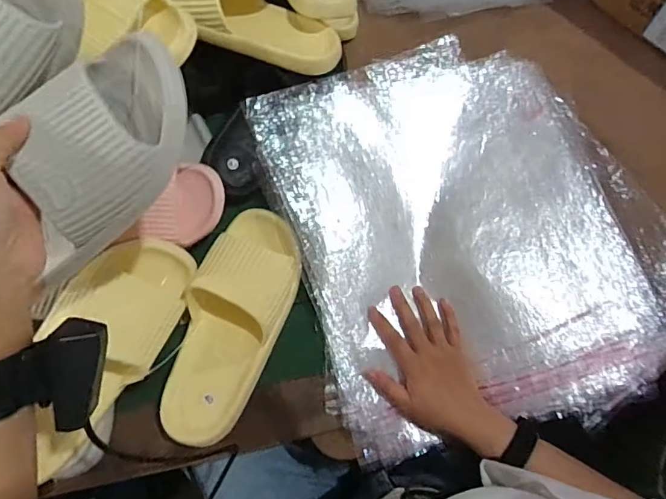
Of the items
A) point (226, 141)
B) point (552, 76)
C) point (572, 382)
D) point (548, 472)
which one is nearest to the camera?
point (548, 472)

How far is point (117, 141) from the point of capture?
31.8cm

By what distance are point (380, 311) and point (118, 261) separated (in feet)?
0.919

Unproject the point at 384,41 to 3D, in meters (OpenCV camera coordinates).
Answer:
(0.076, -0.305, 0.665)

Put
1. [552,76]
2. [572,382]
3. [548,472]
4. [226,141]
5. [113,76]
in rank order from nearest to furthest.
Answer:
[113,76], [548,472], [572,382], [226,141], [552,76]

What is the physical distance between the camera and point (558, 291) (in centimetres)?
49.9

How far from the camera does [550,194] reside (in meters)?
0.525

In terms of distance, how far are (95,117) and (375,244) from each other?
0.311 m

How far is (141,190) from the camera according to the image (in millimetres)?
340

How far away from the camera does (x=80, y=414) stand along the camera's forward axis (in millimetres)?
327

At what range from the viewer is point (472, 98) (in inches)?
22.07

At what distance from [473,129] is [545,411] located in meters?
0.337

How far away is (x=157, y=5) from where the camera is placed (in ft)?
1.591

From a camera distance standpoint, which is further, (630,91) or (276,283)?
(630,91)

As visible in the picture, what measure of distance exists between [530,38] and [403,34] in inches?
7.35

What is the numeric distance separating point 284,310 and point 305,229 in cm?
9.6

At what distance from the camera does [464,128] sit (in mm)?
558

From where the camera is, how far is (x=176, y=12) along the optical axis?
1.581 feet

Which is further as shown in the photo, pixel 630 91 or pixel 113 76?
pixel 630 91

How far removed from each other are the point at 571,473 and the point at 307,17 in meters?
0.567

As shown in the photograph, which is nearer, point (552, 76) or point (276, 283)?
point (276, 283)

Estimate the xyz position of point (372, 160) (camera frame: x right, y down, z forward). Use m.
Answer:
(0.047, -0.105, 0.539)

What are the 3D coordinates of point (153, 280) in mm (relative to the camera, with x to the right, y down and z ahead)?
(-188, 32, 494)
